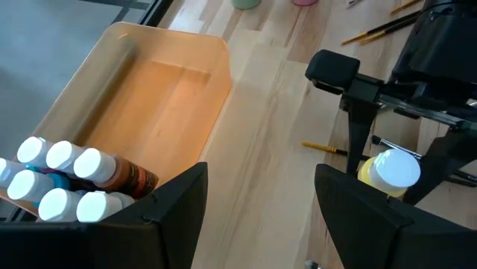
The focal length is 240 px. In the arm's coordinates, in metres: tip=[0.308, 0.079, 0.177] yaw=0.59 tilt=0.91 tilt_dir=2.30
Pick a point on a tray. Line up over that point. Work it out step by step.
Tray: at (136, 107)
Going straight down, the gripper lands at: (277, 237)
Gap right in the picture: about -0.191 m
Gap up in the picture: about 0.177 m
Picture right, in the arm's axes = (cos(yaw), sin(yaw)) = (cos(0.59), sin(0.59)) = (0.831, 0.556)
Picture up, in the arm's axes = (-sin(yaw), cos(yaw)) = (-0.556, 0.831)
Move = gap right * picture right + gap up * picture up = -0.191 * (0.831, 0.556) + 0.177 * (-0.556, 0.831) = (-0.257, 0.041) m
Target = tip + move = (0.308, 0.079) + (-0.257, 0.041) = (0.051, 0.120) m
Distance to move = sqrt((-0.257)^2 + 0.041^2) = 0.260 m
Lined up to begin with (within 0.02 m)? 0.260 >= 0.02, so no
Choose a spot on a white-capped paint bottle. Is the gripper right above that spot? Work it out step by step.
White-capped paint bottle: at (33, 149)
Going straight down, the gripper lands at: (277, 237)
Gap right in the picture: about -0.221 m
Gap up in the picture: about 0.066 m
Picture right, in the arm's axes = (cos(yaw), sin(yaw)) = (cos(0.59), sin(0.59)) = (0.831, 0.556)
Picture up, in the arm's axes = (-sin(yaw), cos(yaw)) = (-0.556, 0.831)
Move = gap right * picture right + gap up * picture up = -0.221 * (0.831, 0.556) + 0.066 * (-0.556, 0.831) = (-0.220, -0.068) m
Target = tip + move = (0.308, 0.079) + (-0.220, -0.068) = (0.088, 0.011) m
Distance to move = sqrt((-0.220)^2 + (-0.068)^2) = 0.230 m
Lined up (within 0.02 m)? 0.230 >= 0.02, so no
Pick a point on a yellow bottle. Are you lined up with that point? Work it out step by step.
Yellow bottle: at (390, 172)
Going straight down, the gripper lands at: (277, 237)
Gap right in the picture: about 0.080 m
Gap up in the picture: about 0.023 m
Picture right, in the arm's axes = (cos(yaw), sin(yaw)) = (cos(0.59), sin(0.59)) = (0.831, 0.556)
Picture up, in the arm's axes = (-sin(yaw), cos(yaw)) = (-0.556, 0.831)
Move = gap right * picture right + gap up * picture up = 0.080 * (0.831, 0.556) + 0.023 * (-0.556, 0.831) = (0.054, 0.064) m
Target = tip + move = (0.308, 0.079) + (0.054, 0.064) = (0.362, 0.143) m
Distance to move = sqrt(0.054^2 + 0.064^2) = 0.084 m
Lined up (within 0.02 m)? 0.084 >= 0.02, so no
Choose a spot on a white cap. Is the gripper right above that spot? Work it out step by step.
White cap: at (95, 164)
Going straight down, the gripper lands at: (277, 237)
Gap right in the picture: about -0.149 m
Gap up in the picture: about 0.046 m
Picture right, in the arm's axes = (cos(yaw), sin(yaw)) = (cos(0.59), sin(0.59)) = (0.831, 0.556)
Picture up, in the arm's axes = (-sin(yaw), cos(yaw)) = (-0.556, 0.831)
Move = gap right * picture right + gap up * picture up = -0.149 * (0.831, 0.556) + 0.046 * (-0.556, 0.831) = (-0.149, -0.045) m
Target = tip + move = (0.308, 0.079) + (-0.149, -0.045) = (0.159, 0.034) m
Distance to move = sqrt((-0.149)^2 + (-0.045)^2) = 0.156 m
Lined up (within 0.02 m)? 0.156 >= 0.02, so no
